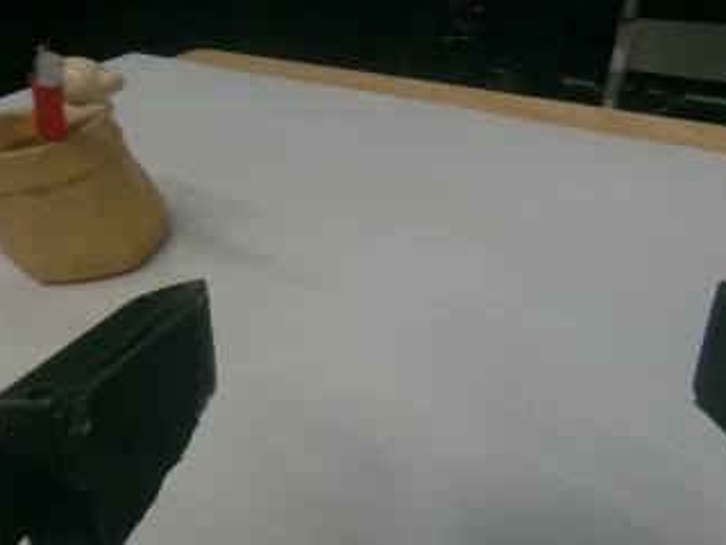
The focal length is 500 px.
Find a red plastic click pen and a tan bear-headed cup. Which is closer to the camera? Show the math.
Red plastic click pen: at (48, 66), depth: about 20.6 cm
Tan bear-headed cup: at (64, 198), depth: about 23.7 cm
Compare the depths: 20.6 < 23.7
Answer: red plastic click pen
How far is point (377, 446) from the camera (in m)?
0.19
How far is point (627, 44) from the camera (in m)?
1.51
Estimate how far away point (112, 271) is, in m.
0.27
